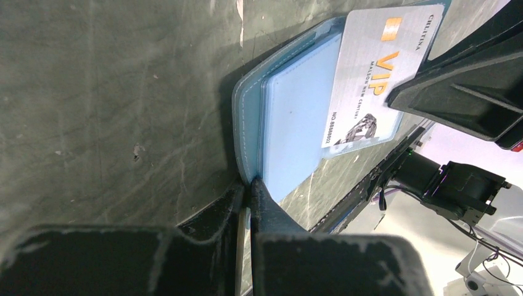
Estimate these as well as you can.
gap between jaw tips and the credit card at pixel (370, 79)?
It's 9.0 centimetres.
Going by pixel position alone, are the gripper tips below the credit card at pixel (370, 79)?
Yes.
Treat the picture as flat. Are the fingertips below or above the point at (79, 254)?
In the picture, the fingertips are above the point at (79, 254).
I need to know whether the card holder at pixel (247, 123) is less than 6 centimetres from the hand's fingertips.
Yes.
